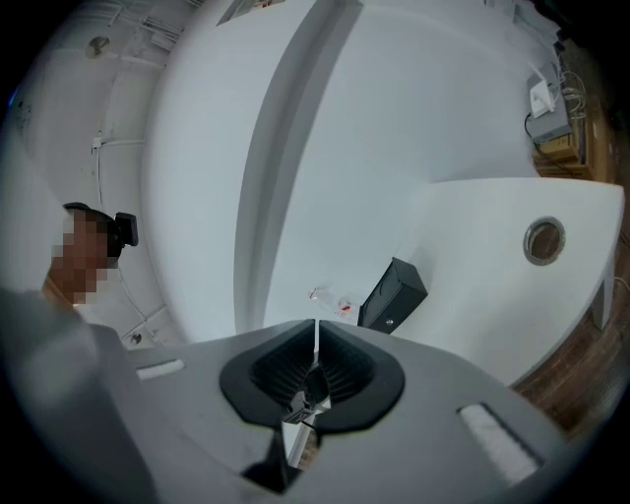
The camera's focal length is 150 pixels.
<question>Please tell me whether pixel (336,263) or pixel (380,131) is farther from the camera. Use a full sentence.</question>
<answer>Seen from the camera, of pixel (336,263) and pixel (380,131) the further one is pixel (336,263).</answer>
<question>Ranking pixel (276,229) and pixel (379,237) by distance from the camera, which comes out farther? Use a full sentence.</question>
<answer>Measured from the camera, the farther of pixel (276,229) and pixel (379,237) is pixel (276,229).</answer>
<question>How long would a straight line from pixel (329,134) to pixel (276,229) be? Use a full sentence.</question>
<answer>Taking depth into account, pixel (329,134) and pixel (276,229) are 19.9 inches apart.</answer>
